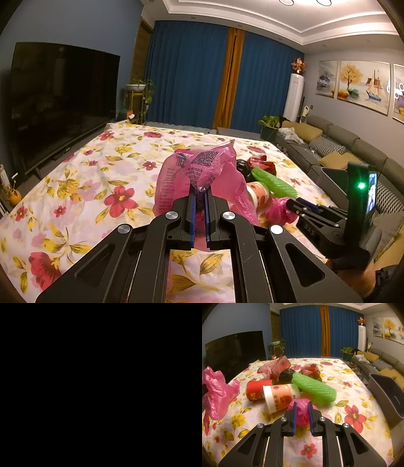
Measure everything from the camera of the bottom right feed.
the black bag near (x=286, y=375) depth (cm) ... 23.1
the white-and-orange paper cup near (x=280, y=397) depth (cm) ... 16.1
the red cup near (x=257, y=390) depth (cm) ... 19.7
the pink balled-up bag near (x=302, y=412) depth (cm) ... 11.4
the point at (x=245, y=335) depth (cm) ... 94.0
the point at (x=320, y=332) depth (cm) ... 245.2
